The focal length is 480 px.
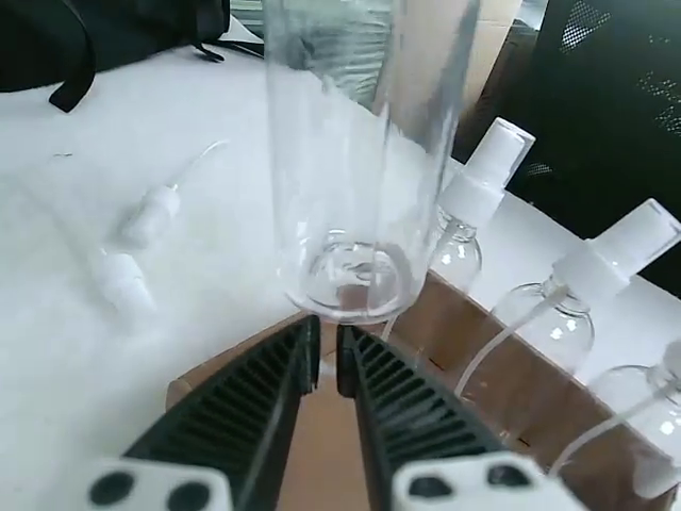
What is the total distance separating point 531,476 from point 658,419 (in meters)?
0.145

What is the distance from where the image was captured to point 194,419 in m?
0.094

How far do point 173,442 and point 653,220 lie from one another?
0.172 metres

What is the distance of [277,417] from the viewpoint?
0.321ft

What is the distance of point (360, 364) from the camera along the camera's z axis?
114 millimetres

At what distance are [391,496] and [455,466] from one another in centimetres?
1.2

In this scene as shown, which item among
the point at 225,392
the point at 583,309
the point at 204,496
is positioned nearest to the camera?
the point at 204,496

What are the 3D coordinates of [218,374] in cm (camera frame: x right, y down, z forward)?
(-3.0, 2.7, 10.9)

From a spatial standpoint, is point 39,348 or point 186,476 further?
point 39,348

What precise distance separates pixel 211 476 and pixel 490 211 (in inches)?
6.97

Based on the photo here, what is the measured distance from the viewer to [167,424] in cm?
9.3

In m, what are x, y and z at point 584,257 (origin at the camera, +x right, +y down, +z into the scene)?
(0.093, 0.000, 0.189)

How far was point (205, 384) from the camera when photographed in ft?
0.344

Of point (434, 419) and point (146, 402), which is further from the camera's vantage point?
point (146, 402)

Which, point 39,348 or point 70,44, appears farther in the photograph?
point 70,44

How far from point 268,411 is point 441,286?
0.555 feet

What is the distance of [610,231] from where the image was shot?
186 mm

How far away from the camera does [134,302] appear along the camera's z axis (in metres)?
0.259

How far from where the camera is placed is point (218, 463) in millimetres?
83

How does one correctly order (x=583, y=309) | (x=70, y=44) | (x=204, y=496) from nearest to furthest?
(x=204, y=496), (x=583, y=309), (x=70, y=44)

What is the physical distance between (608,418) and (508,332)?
0.174 ft

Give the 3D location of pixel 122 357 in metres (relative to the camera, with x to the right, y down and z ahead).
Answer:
(-0.115, 0.051, 0.244)

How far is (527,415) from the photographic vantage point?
242mm
